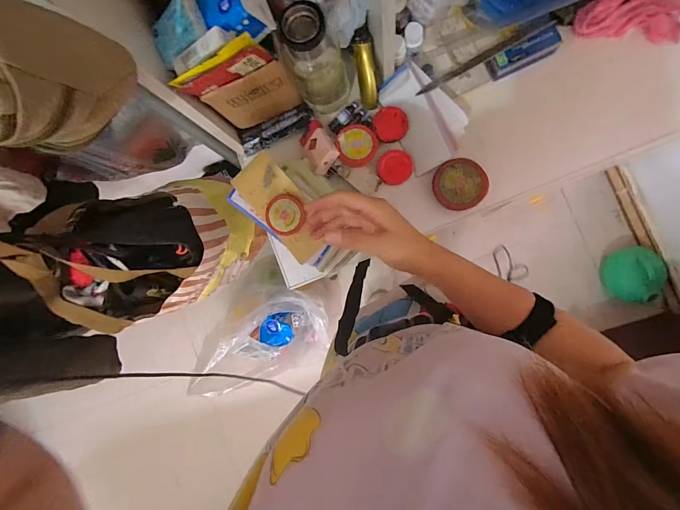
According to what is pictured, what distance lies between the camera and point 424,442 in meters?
0.195

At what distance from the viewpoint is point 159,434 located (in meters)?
1.008

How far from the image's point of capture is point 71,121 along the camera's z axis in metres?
0.317

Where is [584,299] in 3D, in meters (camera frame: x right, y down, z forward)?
(0.876, 0.160, 1.276)

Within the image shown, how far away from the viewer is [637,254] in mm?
1105

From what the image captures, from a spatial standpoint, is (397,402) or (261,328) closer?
(397,402)

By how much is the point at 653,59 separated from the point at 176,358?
165.4 centimetres

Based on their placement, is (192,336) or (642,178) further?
(192,336)

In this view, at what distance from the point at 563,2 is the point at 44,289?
3.075ft

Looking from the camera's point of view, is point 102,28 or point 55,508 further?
point 102,28

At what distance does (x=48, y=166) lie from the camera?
62.7 centimetres

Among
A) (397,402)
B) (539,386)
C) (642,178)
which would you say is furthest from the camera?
(642,178)

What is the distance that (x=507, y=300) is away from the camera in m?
0.361

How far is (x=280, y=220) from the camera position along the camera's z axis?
546 mm

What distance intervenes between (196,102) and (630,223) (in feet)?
4.556

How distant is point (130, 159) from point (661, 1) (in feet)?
3.118

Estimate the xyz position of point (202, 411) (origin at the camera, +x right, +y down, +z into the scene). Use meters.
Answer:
(-0.430, 0.488, 1.114)

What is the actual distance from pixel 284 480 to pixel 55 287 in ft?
1.870

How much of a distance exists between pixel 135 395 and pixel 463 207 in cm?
92.8

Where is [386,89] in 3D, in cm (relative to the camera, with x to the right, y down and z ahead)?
(8.1, -28.8, 62.2)

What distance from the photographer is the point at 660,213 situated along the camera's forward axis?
111.1 cm

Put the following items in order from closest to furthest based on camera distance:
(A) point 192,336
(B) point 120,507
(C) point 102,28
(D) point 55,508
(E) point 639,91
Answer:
(D) point 55,508
(C) point 102,28
(E) point 639,91
(B) point 120,507
(A) point 192,336

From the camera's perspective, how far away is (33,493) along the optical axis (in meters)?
0.262
